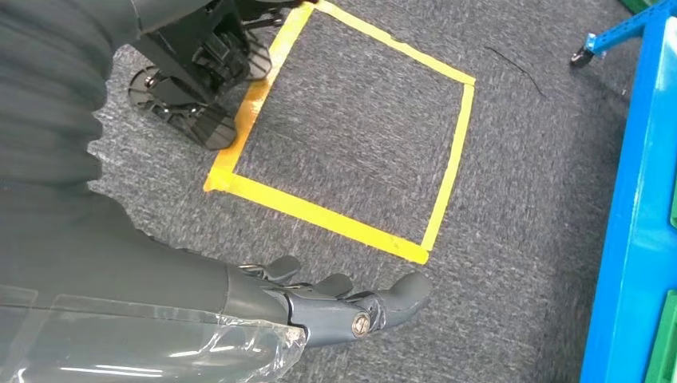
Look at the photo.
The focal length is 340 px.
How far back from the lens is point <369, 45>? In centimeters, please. Around 67.8 cm.
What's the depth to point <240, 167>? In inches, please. 22.7 in from the camera.
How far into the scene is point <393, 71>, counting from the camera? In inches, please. Approximately 27.0 in.
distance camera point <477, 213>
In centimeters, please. Roughly 69.4 cm.
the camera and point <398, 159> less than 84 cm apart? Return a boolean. true
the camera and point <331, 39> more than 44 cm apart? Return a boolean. true
